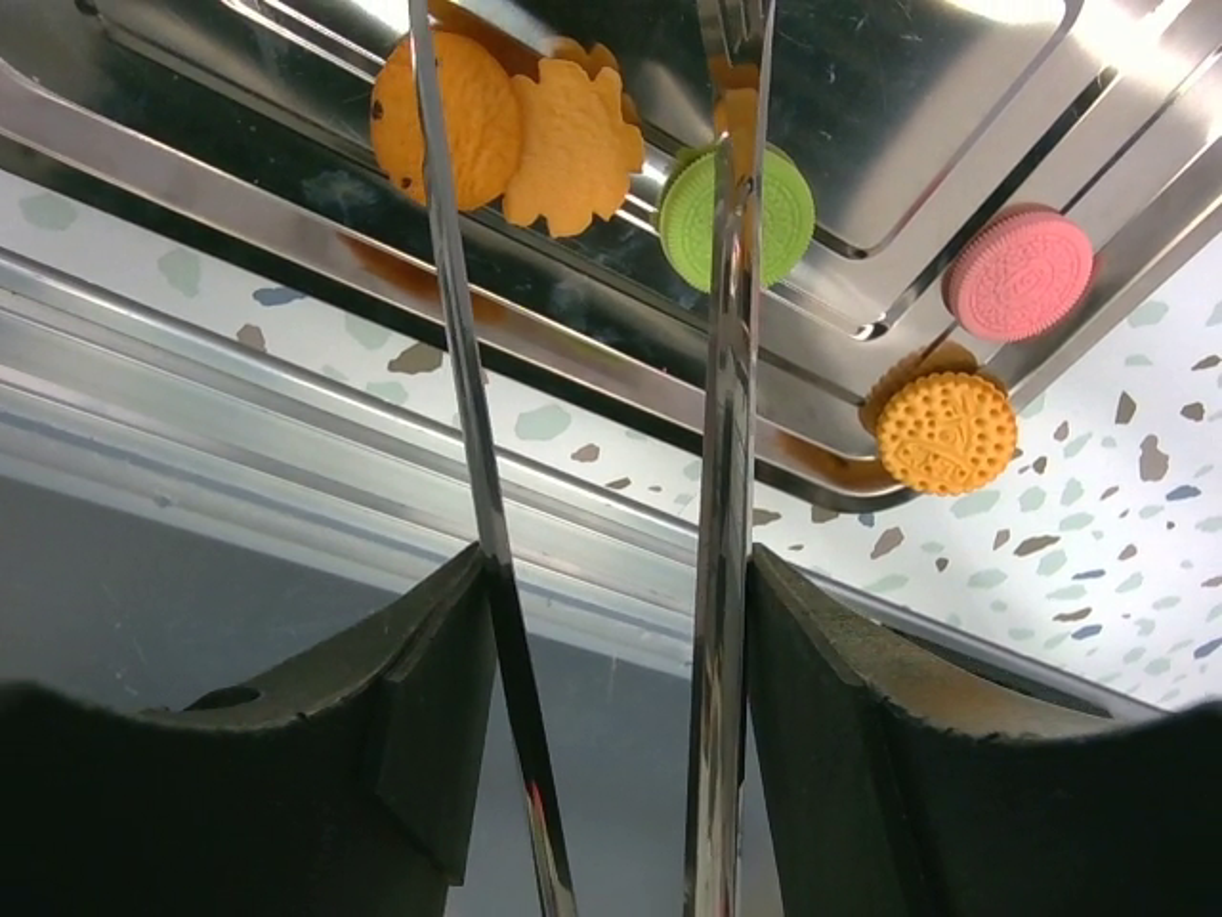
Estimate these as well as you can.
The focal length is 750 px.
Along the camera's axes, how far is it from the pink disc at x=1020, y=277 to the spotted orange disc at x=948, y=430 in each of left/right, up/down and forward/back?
Left by 0.4 inches, then down by 1.9 inches, then forward by 1.2 inches
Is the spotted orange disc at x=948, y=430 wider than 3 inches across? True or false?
False
